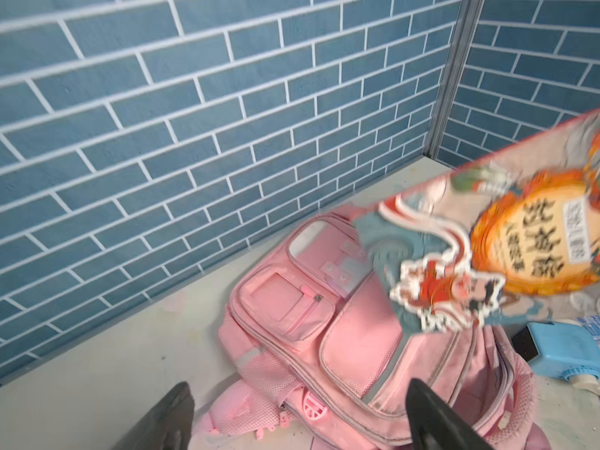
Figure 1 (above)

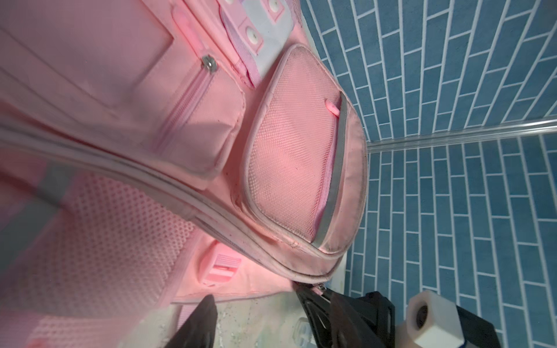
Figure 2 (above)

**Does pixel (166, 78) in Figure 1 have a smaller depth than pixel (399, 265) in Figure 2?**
yes

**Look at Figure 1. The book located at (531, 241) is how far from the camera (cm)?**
about 21.8 cm

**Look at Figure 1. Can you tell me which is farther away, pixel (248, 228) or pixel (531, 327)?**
pixel (248, 228)

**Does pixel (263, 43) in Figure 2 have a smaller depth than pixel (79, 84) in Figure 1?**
yes

